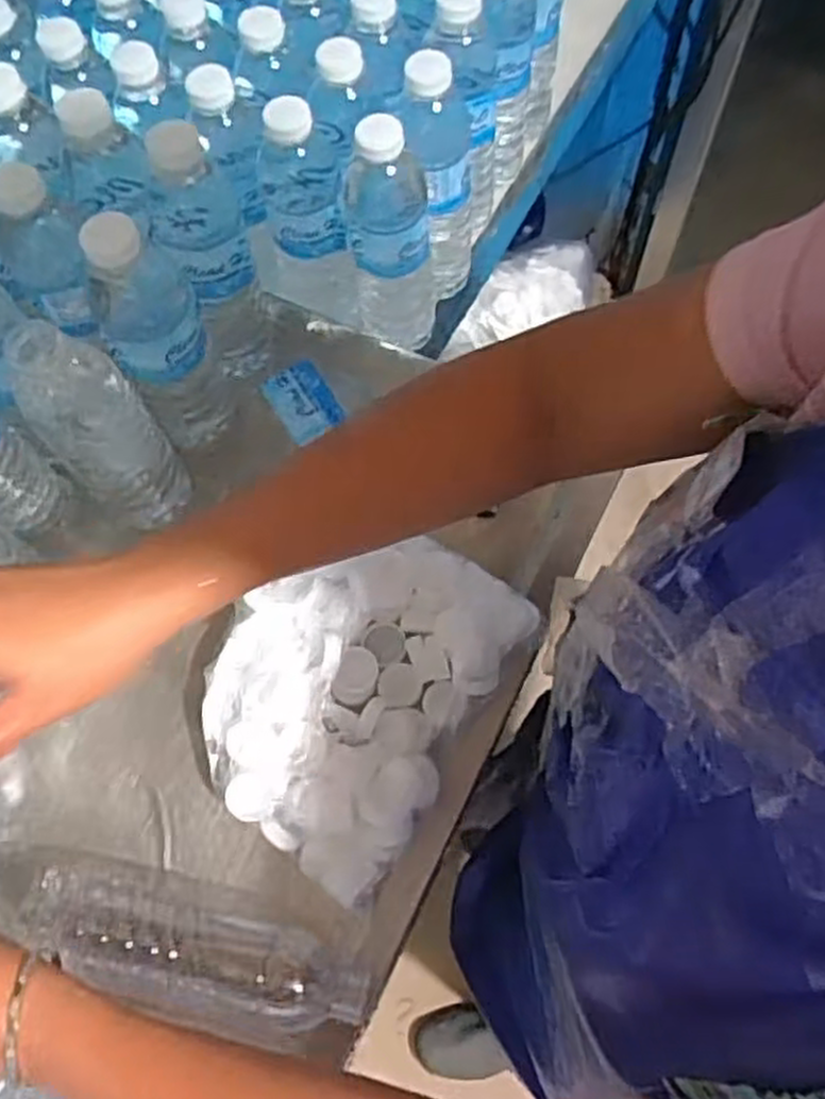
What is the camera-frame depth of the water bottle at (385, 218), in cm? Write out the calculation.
Edge pixels: (376, 114), (399, 348)
Actual size parallel to the image plane ≈ 17.7 cm
Apparent size = sqrt((399 - 376)^2 + (348 - 114)^2) = 235 px
Focal length ≈ 820 px
Distance from the camera = focal length * actual size / apparent size = 820 * 17.7 / 235 = 61.8 cm
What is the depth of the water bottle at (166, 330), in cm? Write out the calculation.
Edge pixels: (106, 211), (199, 449)
Actual size parallel to the image plane ≈ 17.0 cm
Apparent size = sqrt((199 - 106)^2 + (449 - 211)^2) = 256 px
Distance from the camera = focal length * actual size / apparent size = 820 * 17.0 / 256 = 54.5 cm
